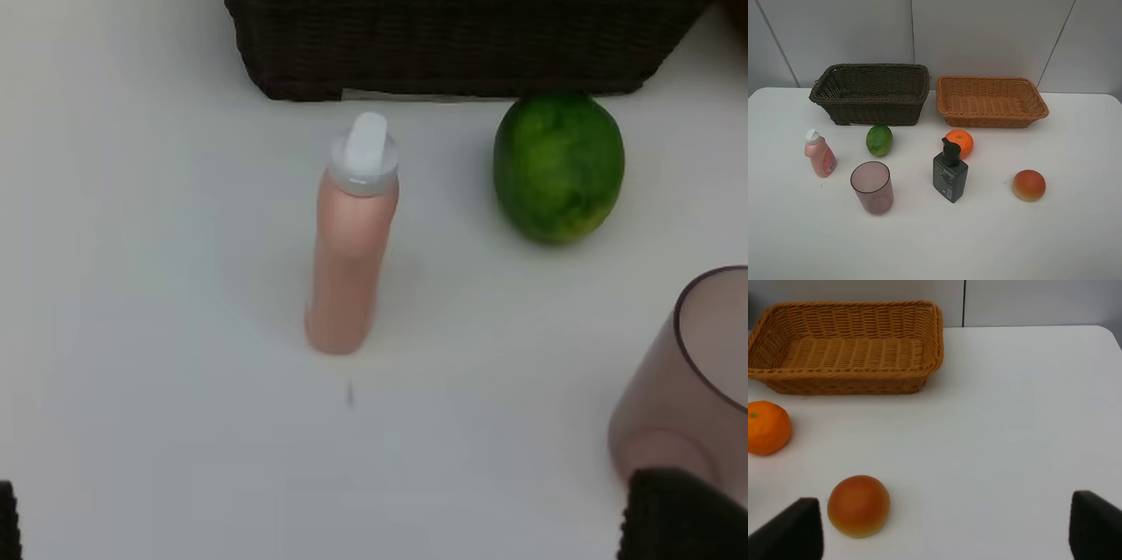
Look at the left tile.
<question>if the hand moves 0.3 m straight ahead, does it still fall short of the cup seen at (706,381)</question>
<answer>no</answer>
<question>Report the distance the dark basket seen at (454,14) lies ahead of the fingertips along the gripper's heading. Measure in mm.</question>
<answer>approximately 393 mm</answer>
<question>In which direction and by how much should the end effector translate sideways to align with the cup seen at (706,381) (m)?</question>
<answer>right by 0.139 m</answer>
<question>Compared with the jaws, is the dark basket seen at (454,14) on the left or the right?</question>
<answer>right</answer>
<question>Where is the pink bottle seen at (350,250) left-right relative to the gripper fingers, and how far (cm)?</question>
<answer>right by 2.1 cm</answer>
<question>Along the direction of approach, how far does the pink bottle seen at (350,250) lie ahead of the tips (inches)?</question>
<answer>approximately 9.6 in</answer>
